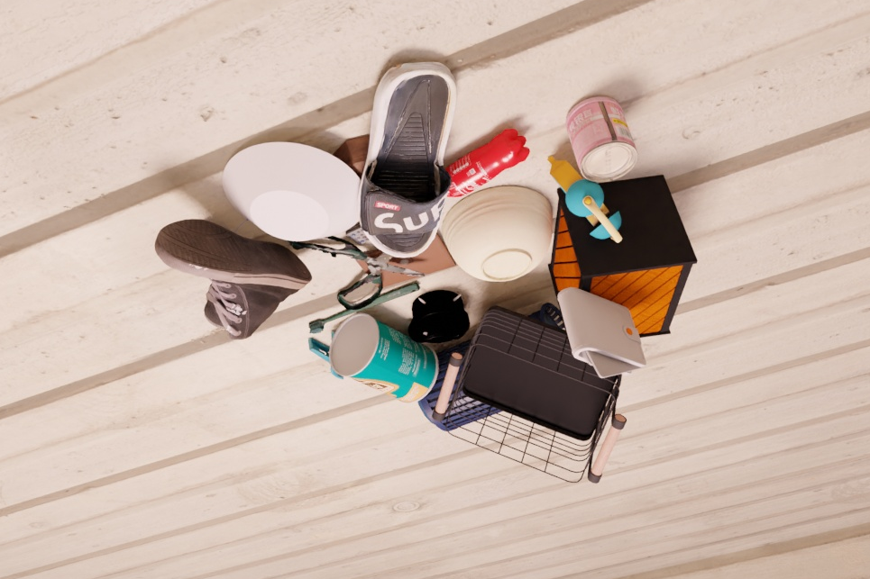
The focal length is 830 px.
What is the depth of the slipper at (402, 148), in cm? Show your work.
Edge pixels: (420, 62), (396, 257)
Real size across the view ~ 22.3 cm
Size in pixels = sqrt((420 - 396)**2 + (257 - 62)**2) = 196 px
Distance from the camera = focal length * real size / size in pixels = 830 * 22.3 / 196 = 94.4 cm
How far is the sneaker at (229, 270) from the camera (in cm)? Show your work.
Edge pixels: (167, 224), (260, 326)
Real size across the view ~ 17.1 cm
Size in pixels = sqrt((260 - 167)**2 + (326 - 224)**2) = 138 px
Distance from the camera = focal length * real size / size in pixels = 830 * 17.1 / 138 = 102.8 cm
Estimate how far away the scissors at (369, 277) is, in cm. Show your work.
Edge pixels: (289, 242), (422, 275)
Real size across the view ~ 18.9 cm
Size in pixels = sqrt((422 - 289)**2 + (275 - 242)**2) = 137 px
Distance from the camera = focal length * real size / size in pixels = 830 * 18.9 / 137 = 114.5 cm
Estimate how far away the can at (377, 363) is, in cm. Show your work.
Edge pixels: (333, 332), (433, 386)
Real size across the view ~ 17.5 cm
Size in pixels = sqrt((433 - 333)**2 + (386 - 332)**2) = 114 px
Distance from the camera = focal length * real size / size in pixels = 830 * 17.5 / 114 = 127.4 cm
